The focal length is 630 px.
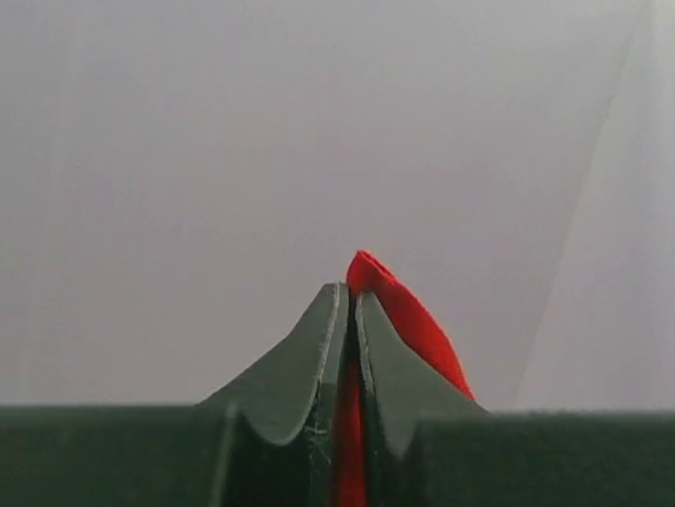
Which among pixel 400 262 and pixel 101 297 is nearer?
pixel 101 297

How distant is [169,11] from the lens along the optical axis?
673mm

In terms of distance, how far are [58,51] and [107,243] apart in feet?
0.705

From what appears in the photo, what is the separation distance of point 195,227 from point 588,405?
2.287 ft

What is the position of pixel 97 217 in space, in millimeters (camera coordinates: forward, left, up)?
(710, 271, 41)

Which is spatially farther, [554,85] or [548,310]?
[548,310]

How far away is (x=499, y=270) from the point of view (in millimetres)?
1023

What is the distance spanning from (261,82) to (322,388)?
699 millimetres

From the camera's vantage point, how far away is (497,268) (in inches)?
40.14

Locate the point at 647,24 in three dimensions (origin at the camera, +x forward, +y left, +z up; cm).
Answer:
(97.9, -50.3, 37.1)

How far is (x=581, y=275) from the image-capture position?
1050mm

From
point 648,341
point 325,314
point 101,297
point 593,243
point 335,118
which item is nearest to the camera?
point 325,314

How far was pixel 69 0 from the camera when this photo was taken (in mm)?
628

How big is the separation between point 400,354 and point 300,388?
0.069 ft

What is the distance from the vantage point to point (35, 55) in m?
0.632

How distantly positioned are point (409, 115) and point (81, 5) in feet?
1.400

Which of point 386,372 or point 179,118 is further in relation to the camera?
point 179,118

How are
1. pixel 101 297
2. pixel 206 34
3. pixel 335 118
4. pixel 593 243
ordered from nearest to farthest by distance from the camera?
pixel 206 34 < pixel 101 297 < pixel 335 118 < pixel 593 243

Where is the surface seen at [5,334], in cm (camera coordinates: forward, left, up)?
(70.7, 37.1, -8.9)

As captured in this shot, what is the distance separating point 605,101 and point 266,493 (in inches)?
43.18

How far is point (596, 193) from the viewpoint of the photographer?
1.039 metres

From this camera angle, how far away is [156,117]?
0.703 meters

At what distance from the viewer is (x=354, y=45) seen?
2.563 ft
